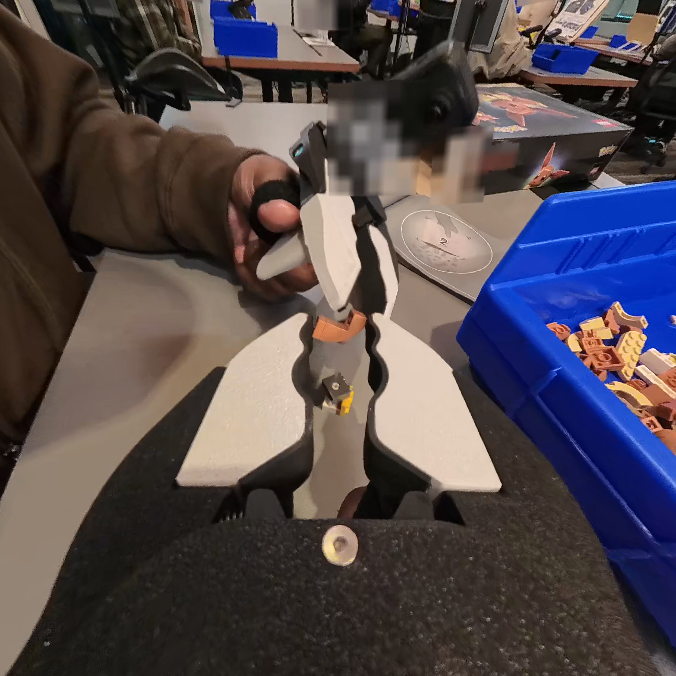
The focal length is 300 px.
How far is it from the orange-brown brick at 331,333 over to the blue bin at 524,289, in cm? 14 centimeters.
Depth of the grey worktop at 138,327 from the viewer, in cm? 24 centimeters.
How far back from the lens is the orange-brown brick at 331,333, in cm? 13 centimeters.
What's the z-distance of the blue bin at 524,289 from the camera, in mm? 191 millimeters.
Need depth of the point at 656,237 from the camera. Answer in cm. 20 centimeters.
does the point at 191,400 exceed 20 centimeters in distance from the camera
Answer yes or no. No.
